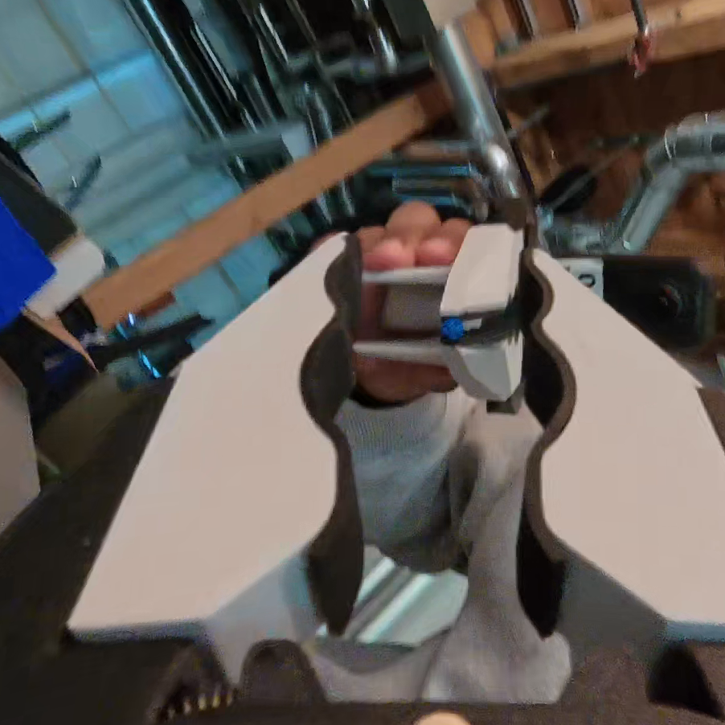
is the camera less than 230in away from the spot at pixel 378,223
(yes/no) yes
From this vantage point, how far off is the spot at pixel 29,439? 24.3in
Note to self: check how much farther the spot at pixel 178,254 is from the camera than the spot at pixel 621,399. 117.7in
depth from camera for the spot at pixel 157,659 2.6in
